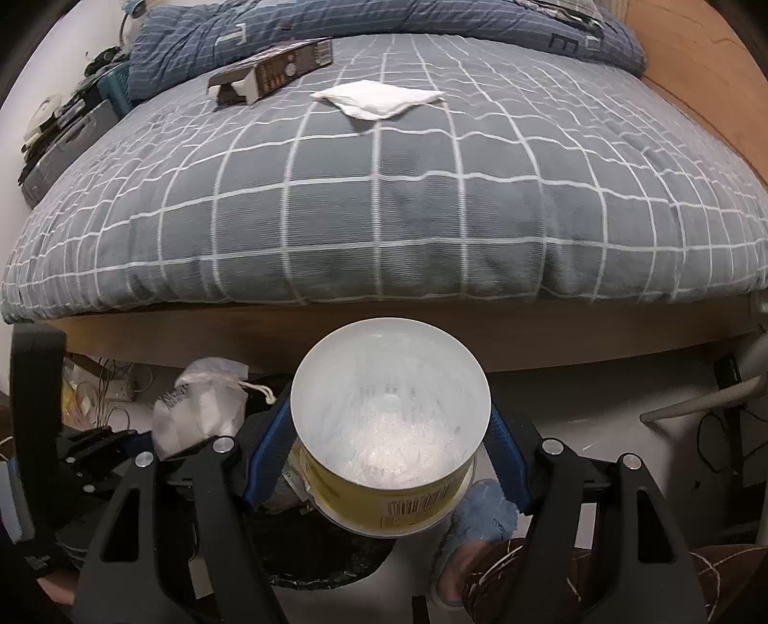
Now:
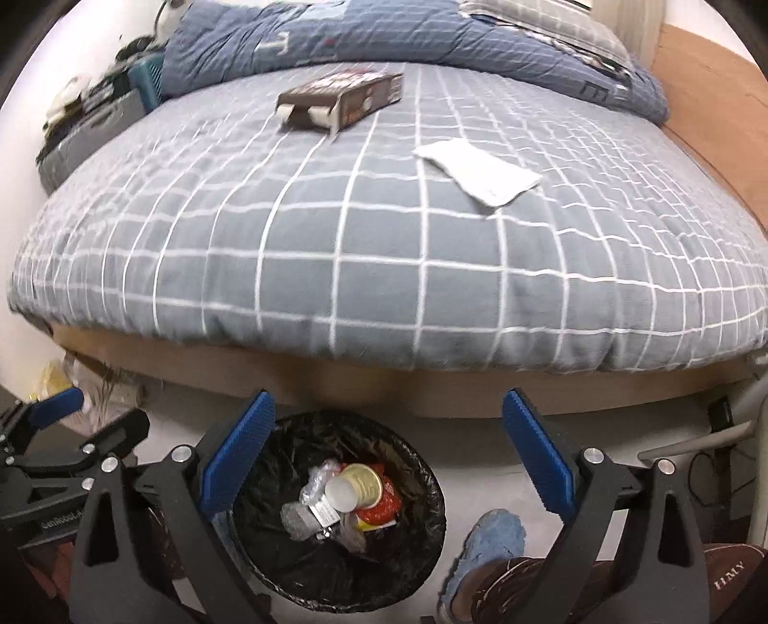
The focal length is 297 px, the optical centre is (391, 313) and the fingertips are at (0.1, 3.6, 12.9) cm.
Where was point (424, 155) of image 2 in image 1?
[319, 96]
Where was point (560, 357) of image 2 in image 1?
[471, 275]
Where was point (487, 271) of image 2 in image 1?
[357, 181]
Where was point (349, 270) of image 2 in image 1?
[224, 207]
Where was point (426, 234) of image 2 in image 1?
[293, 158]
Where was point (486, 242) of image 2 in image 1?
[359, 154]
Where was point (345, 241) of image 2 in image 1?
[222, 181]
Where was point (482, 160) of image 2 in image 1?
[373, 86]
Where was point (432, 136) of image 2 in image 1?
[344, 82]
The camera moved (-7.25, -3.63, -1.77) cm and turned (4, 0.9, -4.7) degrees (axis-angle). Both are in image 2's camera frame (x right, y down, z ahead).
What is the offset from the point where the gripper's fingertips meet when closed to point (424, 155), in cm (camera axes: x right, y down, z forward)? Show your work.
Match in image 1: (319, 96)
Lens distortion: too large to triangulate
Estimated depth ≈ 21.5 cm
Right of the camera ≈ 2.6 cm
Down from the camera ≈ -12.7 cm
Offset = (right, down, depth) − fingertips = (2.6, -12.7, 21.5) − (0.1, 3.6, 12.9) = (2.5, -16.3, 8.6) cm
Between the fingers? no
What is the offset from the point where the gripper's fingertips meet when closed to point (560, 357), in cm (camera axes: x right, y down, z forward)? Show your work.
Match in image 1: (471, 275)
Lens distortion: too large to triangulate
Estimated depth ≈ 17.9 cm
Right of the camera ≈ 11.6 cm
Down from the camera ≈ 3.1 cm
Offset = (right, down, depth) − fingertips = (11.6, 3.1, 17.9) − (0.1, 3.6, 12.9) = (11.5, -0.5, 5.0) cm
Between the fingers? no
